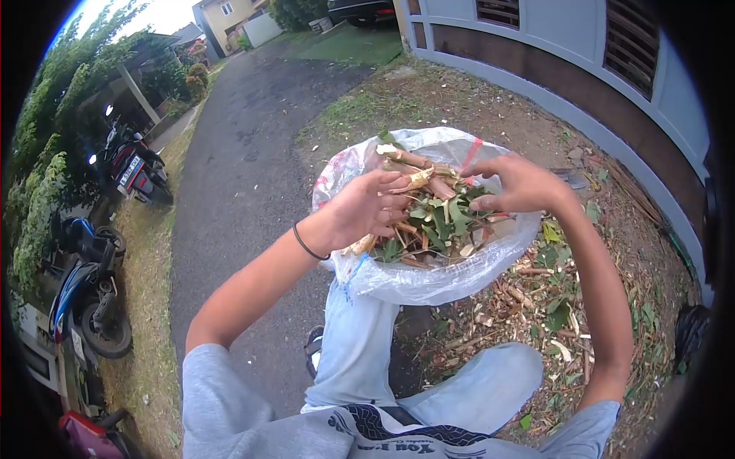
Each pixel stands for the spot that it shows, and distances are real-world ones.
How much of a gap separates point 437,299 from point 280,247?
0.216m

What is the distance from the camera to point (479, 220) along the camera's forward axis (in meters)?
0.377

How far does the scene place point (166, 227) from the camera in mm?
1462

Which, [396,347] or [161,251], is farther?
[161,251]

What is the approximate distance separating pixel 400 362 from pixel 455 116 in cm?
135.7

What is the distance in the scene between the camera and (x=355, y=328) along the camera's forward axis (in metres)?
0.419

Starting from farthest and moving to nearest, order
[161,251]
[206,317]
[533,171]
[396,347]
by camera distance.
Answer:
[161,251]
[396,347]
[206,317]
[533,171]

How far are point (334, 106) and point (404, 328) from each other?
156.5 cm

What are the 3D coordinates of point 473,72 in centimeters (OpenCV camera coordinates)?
(90.2, -128.5, 142.8)

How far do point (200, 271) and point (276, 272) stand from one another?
1.147m

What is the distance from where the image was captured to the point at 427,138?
376 mm

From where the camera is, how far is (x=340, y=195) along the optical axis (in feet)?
0.902

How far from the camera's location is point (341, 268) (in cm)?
39.8

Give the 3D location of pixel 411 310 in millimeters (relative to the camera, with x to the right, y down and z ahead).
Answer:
(174, 278, 780)

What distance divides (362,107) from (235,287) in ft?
5.134

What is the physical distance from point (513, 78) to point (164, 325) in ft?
9.344

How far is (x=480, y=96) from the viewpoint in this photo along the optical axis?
4.232 feet

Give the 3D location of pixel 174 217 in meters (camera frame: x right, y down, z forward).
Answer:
(-1.558, -0.116, 1.500)

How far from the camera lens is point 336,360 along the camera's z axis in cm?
42.1

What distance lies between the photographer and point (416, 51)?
170.2 cm

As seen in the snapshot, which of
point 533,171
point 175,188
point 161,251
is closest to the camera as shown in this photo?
point 533,171

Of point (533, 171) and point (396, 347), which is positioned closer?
point (533, 171)

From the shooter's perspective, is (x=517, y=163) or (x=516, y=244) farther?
(x=516, y=244)
